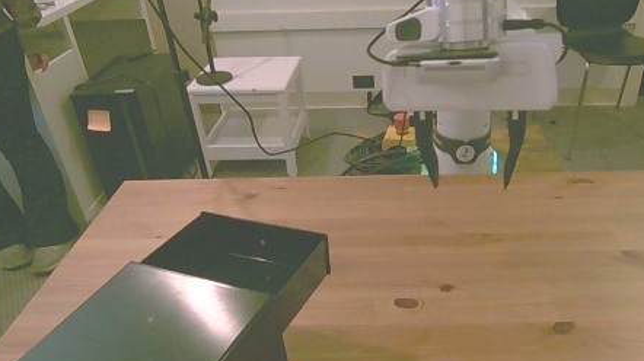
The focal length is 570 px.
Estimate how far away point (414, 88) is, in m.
0.66
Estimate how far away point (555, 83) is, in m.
0.61
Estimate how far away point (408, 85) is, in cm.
66.0
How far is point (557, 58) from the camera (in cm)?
60.0
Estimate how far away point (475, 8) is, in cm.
58.2
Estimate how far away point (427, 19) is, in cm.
60.7
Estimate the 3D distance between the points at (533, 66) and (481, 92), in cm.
6.2
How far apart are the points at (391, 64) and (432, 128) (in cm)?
8.9
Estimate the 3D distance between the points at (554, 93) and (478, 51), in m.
0.09
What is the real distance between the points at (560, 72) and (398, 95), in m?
0.18
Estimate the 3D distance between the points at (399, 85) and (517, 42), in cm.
13.9
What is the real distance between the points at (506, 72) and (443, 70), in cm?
7.0
